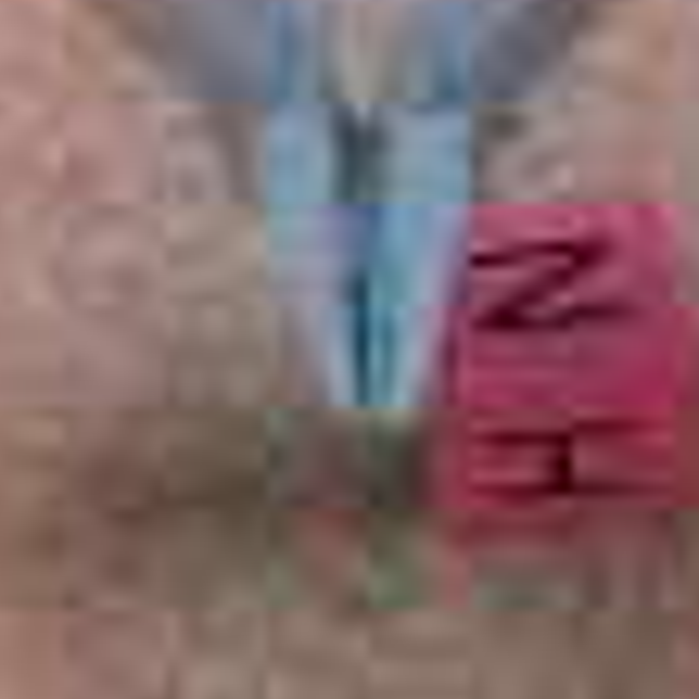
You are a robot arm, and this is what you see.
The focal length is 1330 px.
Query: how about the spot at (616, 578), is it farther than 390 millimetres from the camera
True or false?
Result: False
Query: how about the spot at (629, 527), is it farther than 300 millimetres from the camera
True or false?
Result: False
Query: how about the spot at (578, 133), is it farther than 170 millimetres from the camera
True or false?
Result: True
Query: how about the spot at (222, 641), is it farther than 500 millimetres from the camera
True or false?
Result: False
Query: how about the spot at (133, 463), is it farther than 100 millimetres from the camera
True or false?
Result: True
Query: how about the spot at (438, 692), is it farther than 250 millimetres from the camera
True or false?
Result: False
